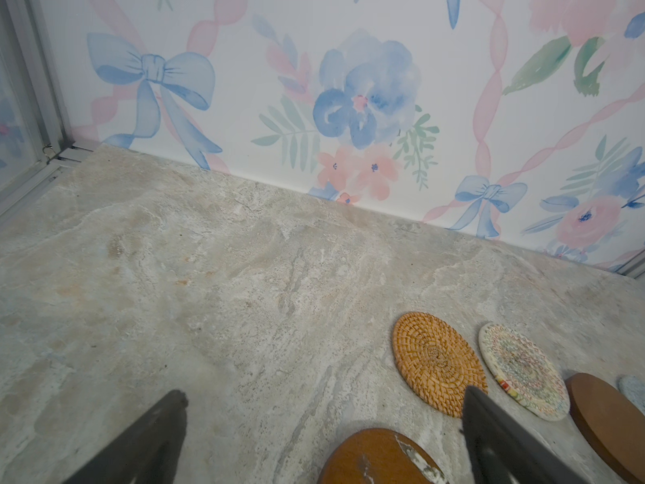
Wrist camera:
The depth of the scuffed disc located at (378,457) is 0.191 m.
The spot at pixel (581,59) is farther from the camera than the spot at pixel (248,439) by 0.210 m.
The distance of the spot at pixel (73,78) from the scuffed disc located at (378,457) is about 0.507 m.
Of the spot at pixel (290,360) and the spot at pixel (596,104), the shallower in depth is the spot at pixel (290,360).
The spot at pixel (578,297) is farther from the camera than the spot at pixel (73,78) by 0.156 m.
